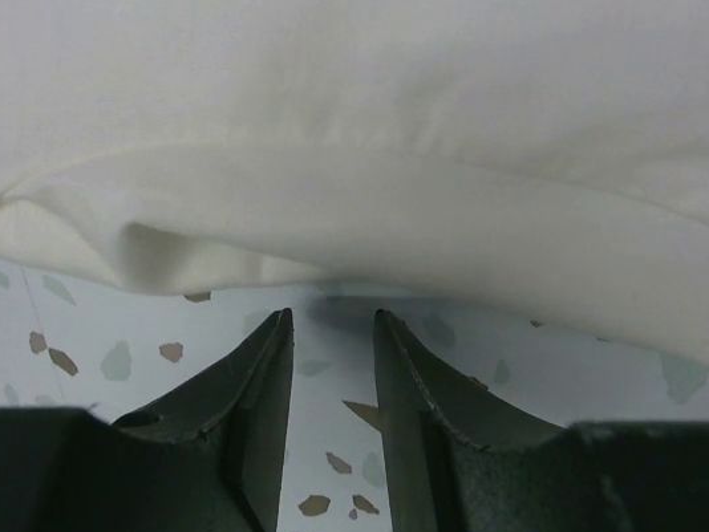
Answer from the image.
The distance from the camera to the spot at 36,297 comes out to 187 millimetres.
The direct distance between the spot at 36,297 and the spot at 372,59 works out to 149 millimetres.
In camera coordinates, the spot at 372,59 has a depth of 127 millimetres.
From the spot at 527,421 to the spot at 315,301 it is 90 millimetres.
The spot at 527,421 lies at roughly 74 millimetres from the camera.
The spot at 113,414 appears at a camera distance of 198 millimetres.
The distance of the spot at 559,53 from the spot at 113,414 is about 192 millimetres.
